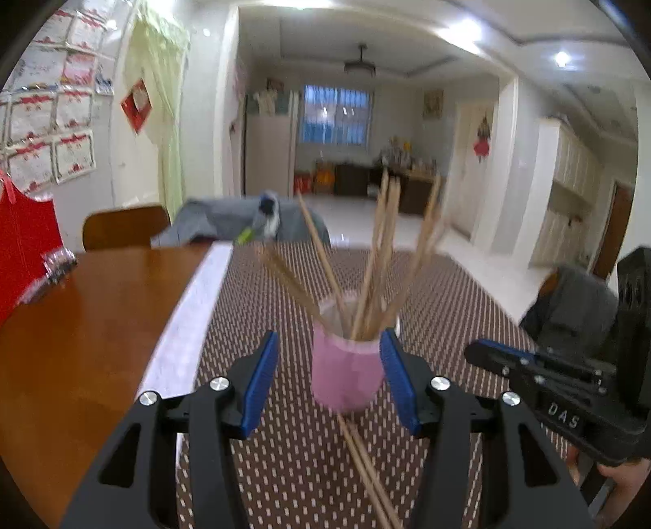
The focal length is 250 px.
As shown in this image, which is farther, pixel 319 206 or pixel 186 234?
pixel 319 206

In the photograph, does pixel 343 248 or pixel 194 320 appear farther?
pixel 343 248

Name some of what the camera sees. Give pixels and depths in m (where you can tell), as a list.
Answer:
- chair (126, 226): 0.647 m
- pink cup (346, 372): 0.210 m
- dotted brown mat (440, 293): 0.463 m
- brown wooden table (90, 326)

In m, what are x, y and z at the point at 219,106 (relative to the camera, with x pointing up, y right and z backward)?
(1.367, -0.896, -1.599)

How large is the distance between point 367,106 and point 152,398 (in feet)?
14.380

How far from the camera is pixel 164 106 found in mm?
1332

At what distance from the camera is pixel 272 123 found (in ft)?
9.206

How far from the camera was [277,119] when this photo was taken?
9.140ft

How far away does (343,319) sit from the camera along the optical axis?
251 millimetres

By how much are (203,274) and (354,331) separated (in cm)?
34.4

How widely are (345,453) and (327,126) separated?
4145mm

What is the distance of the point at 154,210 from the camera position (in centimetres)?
66.9

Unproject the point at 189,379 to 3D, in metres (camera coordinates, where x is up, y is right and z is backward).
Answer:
(-0.125, -0.162, -0.241)

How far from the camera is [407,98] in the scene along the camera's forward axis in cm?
333.0

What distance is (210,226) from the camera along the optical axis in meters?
0.654

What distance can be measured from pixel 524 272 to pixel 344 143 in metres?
3.211

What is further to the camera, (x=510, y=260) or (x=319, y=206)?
(x=319, y=206)

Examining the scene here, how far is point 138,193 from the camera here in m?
1.283
